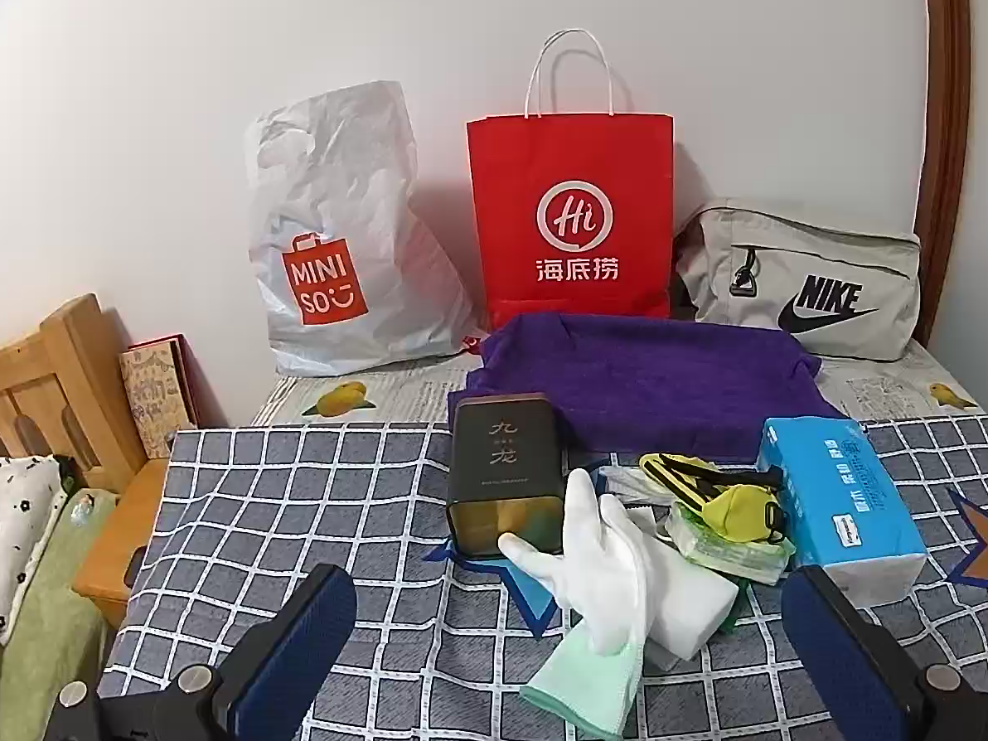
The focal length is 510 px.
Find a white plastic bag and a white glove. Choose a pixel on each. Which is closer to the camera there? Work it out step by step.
White plastic bag: at (360, 287), depth ≈ 48.8 cm
White glove: at (599, 574), depth ≈ 28.4 cm
Compare the depths: 28.4 < 48.8
Closer: white glove
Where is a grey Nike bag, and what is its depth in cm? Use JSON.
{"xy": [751, 264], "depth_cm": 57.2}
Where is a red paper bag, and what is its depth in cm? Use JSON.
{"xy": [571, 193], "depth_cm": 52.7}
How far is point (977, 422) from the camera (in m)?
0.444
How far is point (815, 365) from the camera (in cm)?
51.2
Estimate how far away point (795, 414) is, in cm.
48.6
